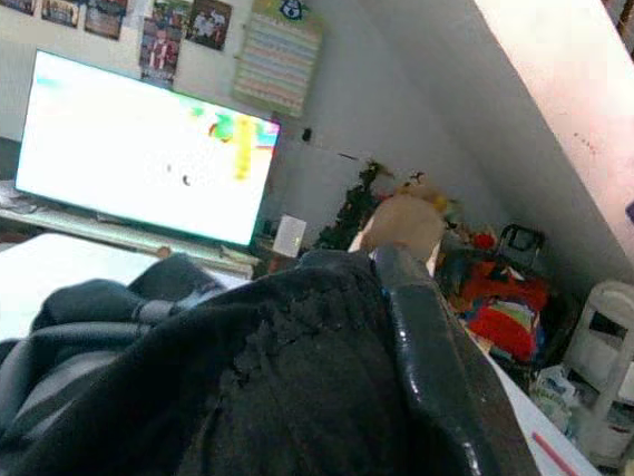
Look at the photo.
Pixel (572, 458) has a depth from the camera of 559 mm.
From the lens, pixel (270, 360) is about 62 mm away.
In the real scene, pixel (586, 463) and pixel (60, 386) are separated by 609 mm, point to point.
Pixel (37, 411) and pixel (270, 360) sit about 294 mm from each other.
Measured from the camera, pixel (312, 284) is 73 mm away.
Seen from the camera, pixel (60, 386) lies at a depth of 293 mm.
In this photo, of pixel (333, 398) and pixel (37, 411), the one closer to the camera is pixel (333, 398).
